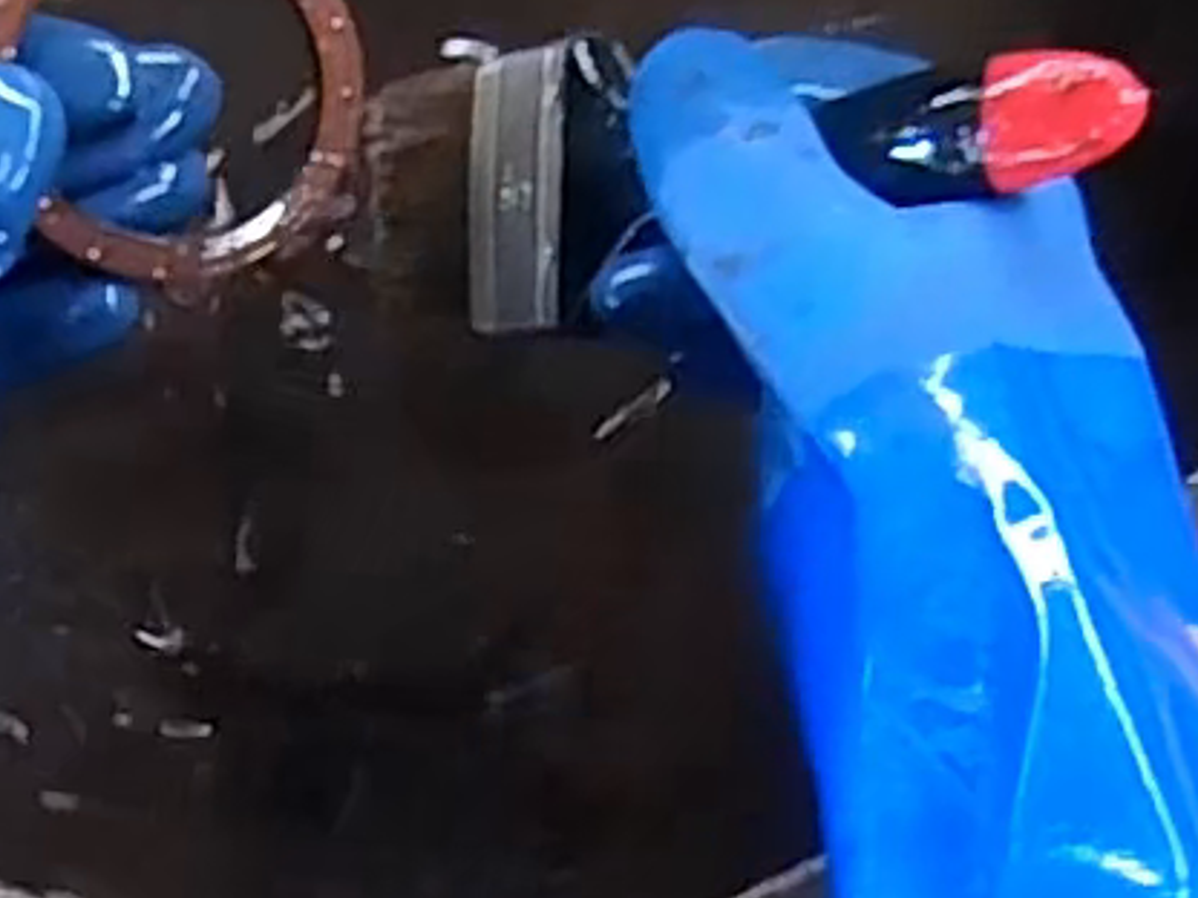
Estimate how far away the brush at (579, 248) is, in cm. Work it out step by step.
Opposite edges: (363, 122), (1151, 122)
Real size across the line of sight ≈ 17.8 cm
Size in the image = 1151 − 363 = 788 px
Focal length ≈ 1660 px
Depth = focal length × real size / size in the image = 1660 × 17.8 / 788 = 37.5 cm
